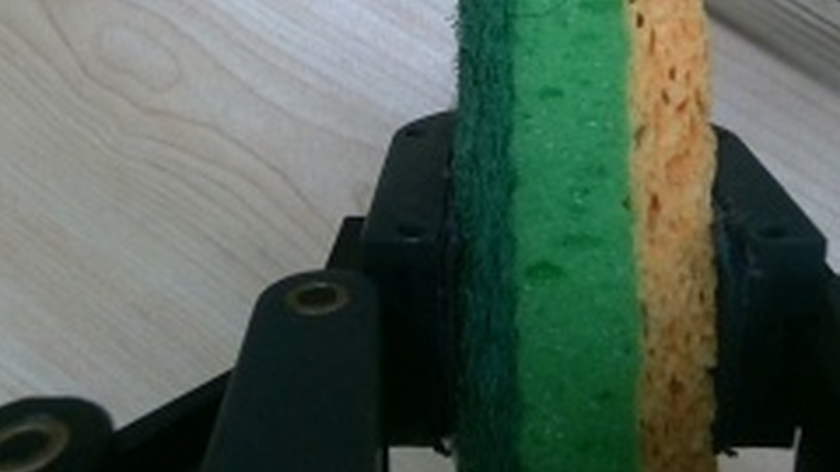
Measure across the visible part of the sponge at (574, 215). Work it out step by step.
Real size ≈ 2.4 cm
Opposite edges: (460, 216), (709, 214)
Size in pixels = √((709 − 460)² + (216 − 214)²) = 249 px
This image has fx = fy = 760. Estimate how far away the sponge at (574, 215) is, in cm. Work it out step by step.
Depth = focal length × real size ÷ size in pixels = 760 × 2.4 ÷ 249 = 7.3 cm
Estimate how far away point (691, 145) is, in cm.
7.4
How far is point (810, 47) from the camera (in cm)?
18.4
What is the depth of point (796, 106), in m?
0.181
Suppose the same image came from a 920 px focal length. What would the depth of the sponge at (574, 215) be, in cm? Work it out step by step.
Depth = focal length × real size ÷ size in pixels = 920 × 2.4 ÷ 249 = 8.9 cm
